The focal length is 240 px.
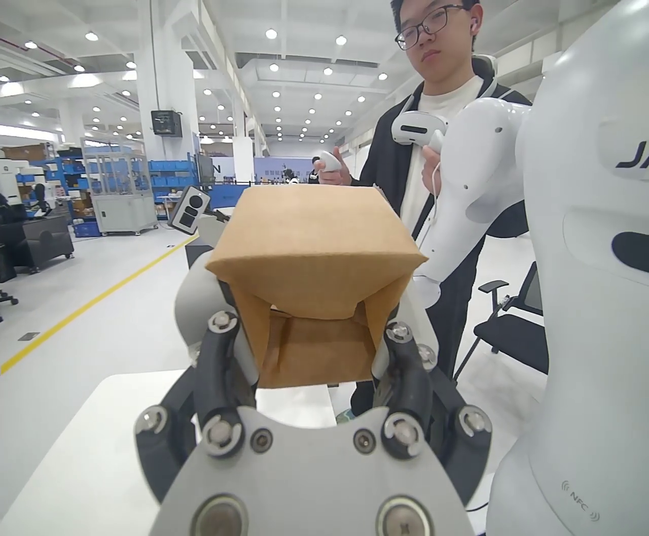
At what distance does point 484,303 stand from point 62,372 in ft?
11.29

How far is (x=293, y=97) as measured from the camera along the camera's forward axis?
22.003 feet

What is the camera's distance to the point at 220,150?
6.79 metres

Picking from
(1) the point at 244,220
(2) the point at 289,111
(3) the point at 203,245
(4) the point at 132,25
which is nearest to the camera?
(1) the point at 244,220

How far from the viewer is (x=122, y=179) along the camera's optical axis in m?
4.47

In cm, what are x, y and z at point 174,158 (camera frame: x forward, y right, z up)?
(520.6, -313.6, 248.3)

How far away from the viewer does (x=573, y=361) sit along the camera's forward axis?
0.605ft

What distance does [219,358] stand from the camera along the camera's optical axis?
0.08 metres

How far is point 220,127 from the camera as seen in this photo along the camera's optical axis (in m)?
6.66

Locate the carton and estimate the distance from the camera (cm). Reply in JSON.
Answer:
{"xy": [309, 244], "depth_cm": 9.2}

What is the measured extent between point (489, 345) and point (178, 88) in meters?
6.46

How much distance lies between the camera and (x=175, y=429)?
0.228 feet

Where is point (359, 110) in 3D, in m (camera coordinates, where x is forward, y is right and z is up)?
(7.064, 1.273, 4.765)

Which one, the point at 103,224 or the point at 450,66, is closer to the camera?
the point at 450,66

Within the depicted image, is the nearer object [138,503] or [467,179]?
[467,179]

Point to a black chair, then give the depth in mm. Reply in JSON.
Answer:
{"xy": [512, 329], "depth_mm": 1322}

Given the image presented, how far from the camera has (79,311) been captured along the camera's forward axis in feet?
6.82

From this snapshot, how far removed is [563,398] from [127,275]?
3673 millimetres

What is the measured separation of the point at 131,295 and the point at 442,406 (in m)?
3.02
